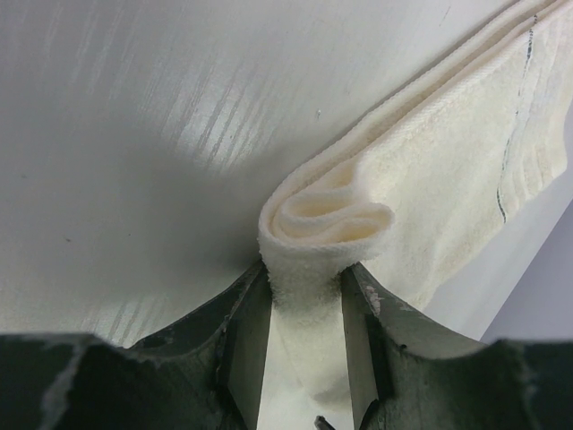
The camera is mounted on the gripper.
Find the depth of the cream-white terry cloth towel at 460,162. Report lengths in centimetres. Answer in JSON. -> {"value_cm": 21.1}
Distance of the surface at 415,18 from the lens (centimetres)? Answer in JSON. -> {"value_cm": 13.7}
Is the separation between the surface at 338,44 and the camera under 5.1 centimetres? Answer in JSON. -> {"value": false}
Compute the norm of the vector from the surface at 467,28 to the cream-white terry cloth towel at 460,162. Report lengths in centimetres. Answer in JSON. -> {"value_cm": 7.3}
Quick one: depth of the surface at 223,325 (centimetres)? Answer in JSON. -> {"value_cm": 8.3}
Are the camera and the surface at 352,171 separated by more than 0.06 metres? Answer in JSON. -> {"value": true}
